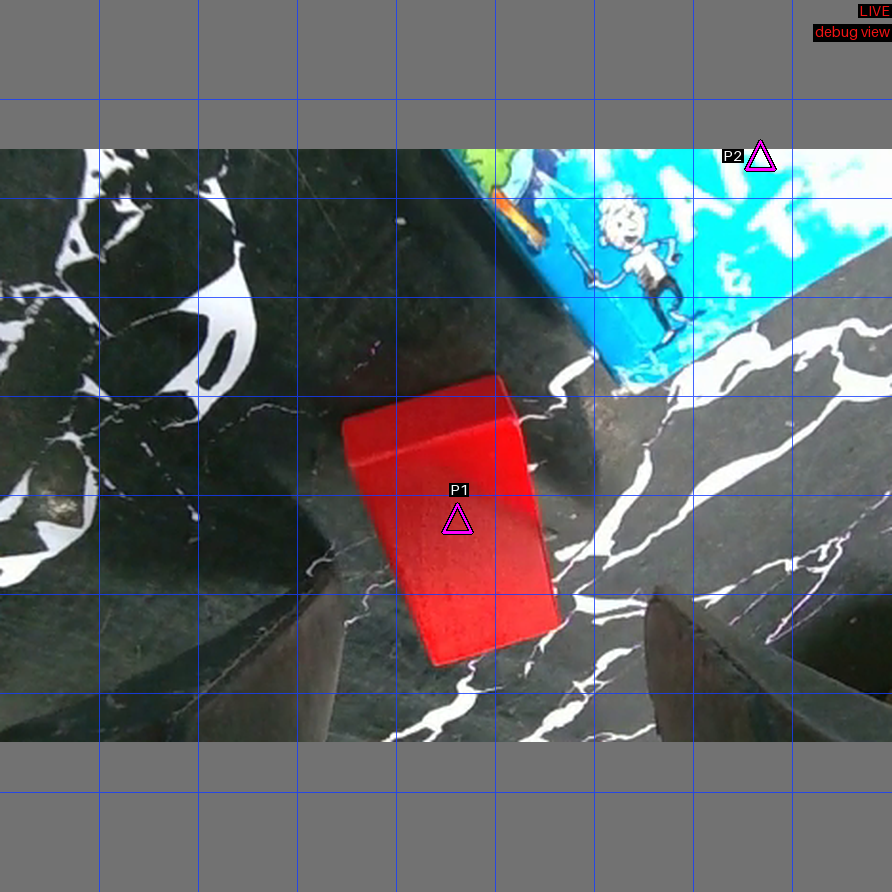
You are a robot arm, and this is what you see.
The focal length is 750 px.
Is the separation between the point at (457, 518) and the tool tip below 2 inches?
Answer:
yep
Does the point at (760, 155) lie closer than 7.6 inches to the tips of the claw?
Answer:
yep
